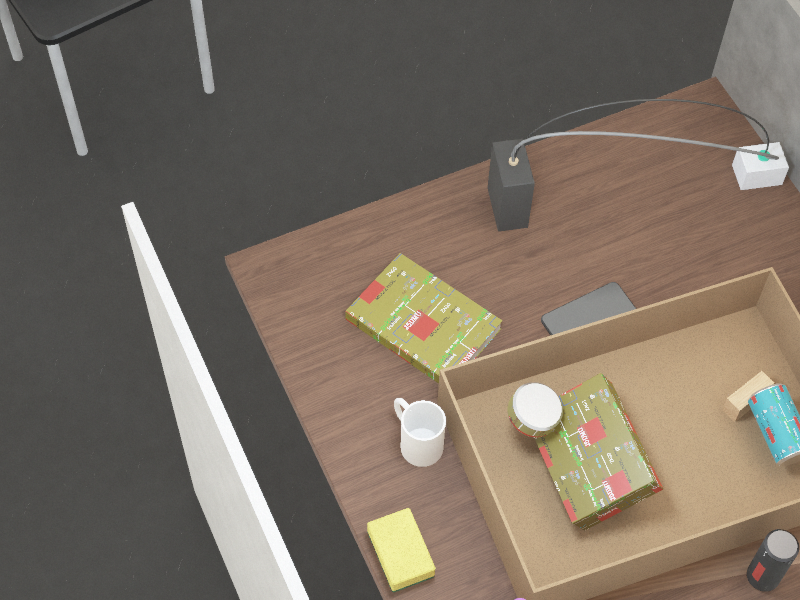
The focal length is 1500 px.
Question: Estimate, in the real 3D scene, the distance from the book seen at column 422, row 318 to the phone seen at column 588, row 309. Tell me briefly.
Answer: Looks like 0.29 meters.

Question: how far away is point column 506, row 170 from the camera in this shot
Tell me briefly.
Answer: Somewhere near 2.60 meters.

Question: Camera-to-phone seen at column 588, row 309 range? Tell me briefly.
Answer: About 2.61 meters from the camera.

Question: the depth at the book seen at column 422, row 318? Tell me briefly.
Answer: 2.57 meters from the camera.

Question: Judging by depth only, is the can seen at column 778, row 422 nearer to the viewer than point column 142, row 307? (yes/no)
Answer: Yes.

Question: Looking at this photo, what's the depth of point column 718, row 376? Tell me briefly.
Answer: Estimated at 2.55 meters.

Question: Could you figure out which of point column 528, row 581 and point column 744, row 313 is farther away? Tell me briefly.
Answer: Looks like point column 744, row 313.

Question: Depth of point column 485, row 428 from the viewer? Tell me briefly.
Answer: Close to 2.49 meters.

